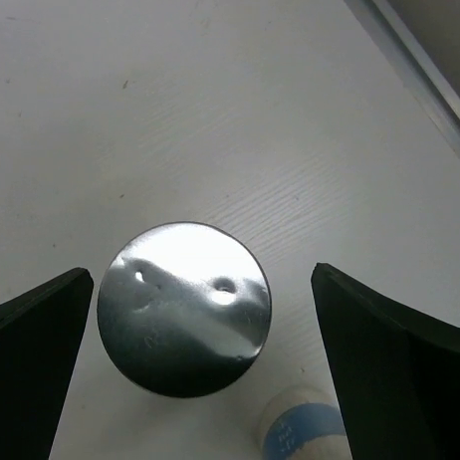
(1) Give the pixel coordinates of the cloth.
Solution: Not in the image.
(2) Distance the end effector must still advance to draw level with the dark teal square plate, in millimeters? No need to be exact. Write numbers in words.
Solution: Not found.
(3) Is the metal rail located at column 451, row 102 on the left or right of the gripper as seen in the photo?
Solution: Right.
